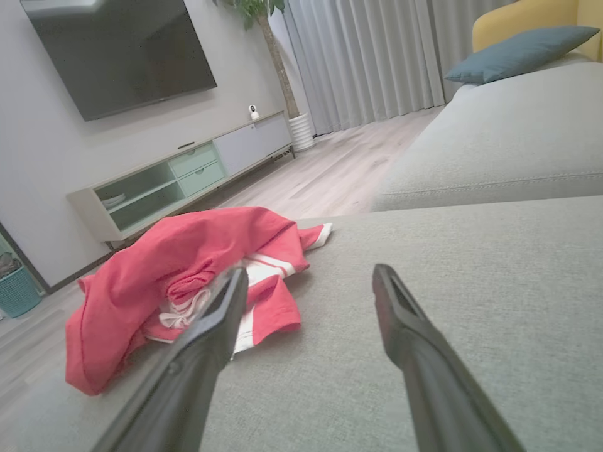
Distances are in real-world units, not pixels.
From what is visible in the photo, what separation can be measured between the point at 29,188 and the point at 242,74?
7.195ft

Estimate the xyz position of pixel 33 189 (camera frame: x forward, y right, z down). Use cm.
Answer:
(190.2, -164.6, -22.6)

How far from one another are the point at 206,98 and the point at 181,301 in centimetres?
299.7

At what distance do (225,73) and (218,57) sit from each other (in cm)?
14.1

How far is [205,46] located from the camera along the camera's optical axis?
9.704 ft

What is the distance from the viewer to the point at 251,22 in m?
3.341

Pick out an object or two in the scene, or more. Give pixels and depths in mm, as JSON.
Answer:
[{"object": "garment", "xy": [179, 275], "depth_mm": 335}]

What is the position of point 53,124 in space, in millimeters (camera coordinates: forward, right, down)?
(2000, -1581, -646)

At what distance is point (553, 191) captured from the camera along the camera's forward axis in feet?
1.529

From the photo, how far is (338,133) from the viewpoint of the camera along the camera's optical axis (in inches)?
155.79

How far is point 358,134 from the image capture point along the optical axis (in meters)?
3.475

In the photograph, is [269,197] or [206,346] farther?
[269,197]

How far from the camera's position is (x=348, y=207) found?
1.581 metres

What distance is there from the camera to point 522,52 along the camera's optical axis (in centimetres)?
130.0

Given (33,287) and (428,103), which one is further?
(428,103)

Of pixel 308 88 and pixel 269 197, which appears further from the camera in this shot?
pixel 308 88

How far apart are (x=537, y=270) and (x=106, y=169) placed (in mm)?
2581

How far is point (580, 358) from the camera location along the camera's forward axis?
0.527 ft
